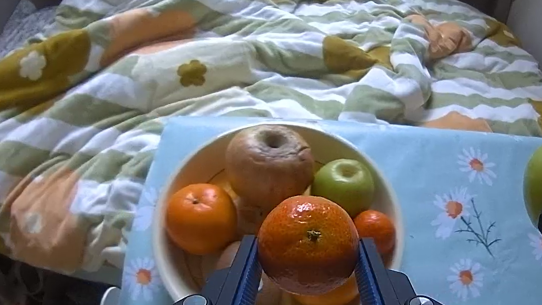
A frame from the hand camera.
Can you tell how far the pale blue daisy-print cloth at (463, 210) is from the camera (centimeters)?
approx. 28.9cm

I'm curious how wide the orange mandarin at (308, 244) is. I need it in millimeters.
approx. 34mm

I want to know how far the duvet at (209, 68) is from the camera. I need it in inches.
approx. 24.7in

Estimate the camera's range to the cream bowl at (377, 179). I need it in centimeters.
approx. 26.4cm

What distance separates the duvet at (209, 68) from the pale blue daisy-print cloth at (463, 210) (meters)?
approx. 0.562m

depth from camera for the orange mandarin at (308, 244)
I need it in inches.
approx. 3.8in

